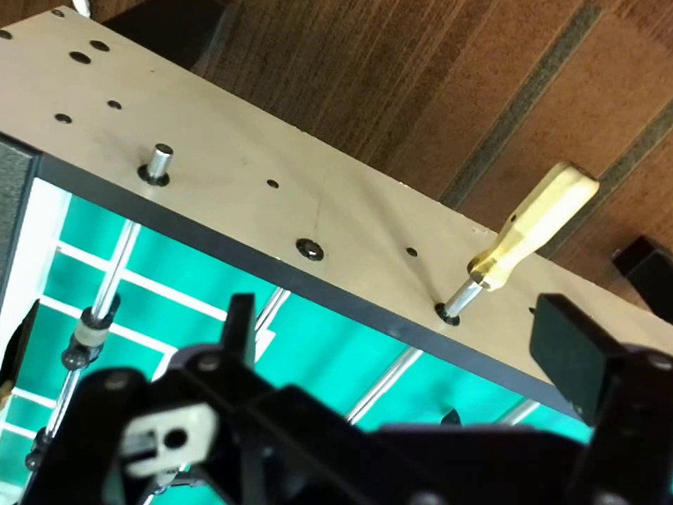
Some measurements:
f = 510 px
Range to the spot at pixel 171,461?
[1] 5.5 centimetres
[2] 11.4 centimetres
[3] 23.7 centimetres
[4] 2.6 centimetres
2
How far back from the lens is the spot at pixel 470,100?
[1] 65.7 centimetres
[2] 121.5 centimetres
2
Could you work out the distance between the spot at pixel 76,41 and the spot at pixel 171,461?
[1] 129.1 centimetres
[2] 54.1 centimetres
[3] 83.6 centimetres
2
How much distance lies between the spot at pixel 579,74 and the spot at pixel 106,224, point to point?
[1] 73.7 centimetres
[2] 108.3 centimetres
2
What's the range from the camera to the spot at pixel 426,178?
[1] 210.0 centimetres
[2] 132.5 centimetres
2
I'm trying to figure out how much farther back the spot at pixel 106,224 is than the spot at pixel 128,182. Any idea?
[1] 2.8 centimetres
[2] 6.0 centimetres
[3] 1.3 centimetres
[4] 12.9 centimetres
4
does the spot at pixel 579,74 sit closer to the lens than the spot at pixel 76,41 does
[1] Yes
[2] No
2
